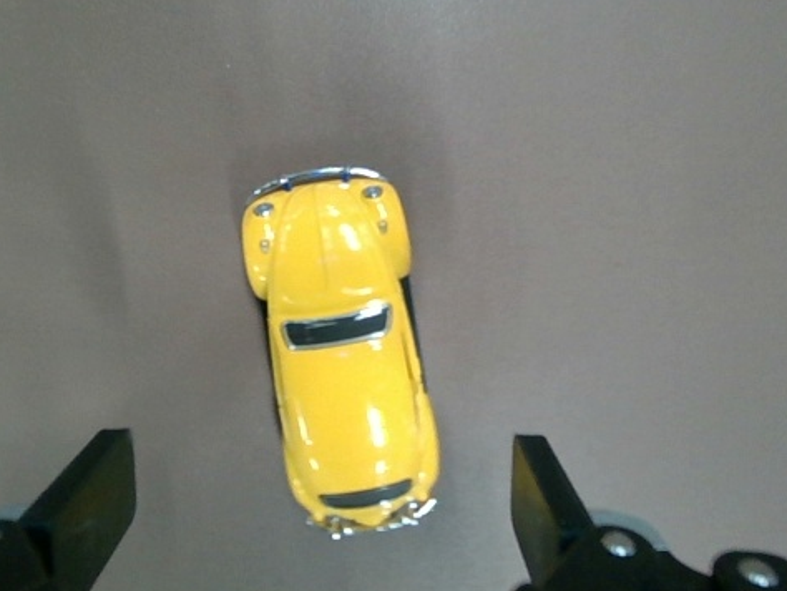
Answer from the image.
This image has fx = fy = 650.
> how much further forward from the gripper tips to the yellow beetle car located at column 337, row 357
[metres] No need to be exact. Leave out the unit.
0.01
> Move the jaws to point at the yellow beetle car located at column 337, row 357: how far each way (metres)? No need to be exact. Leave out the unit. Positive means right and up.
[+0.00, +0.02]
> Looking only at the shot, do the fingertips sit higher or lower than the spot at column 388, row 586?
higher
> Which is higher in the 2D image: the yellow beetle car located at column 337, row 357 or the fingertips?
the yellow beetle car located at column 337, row 357
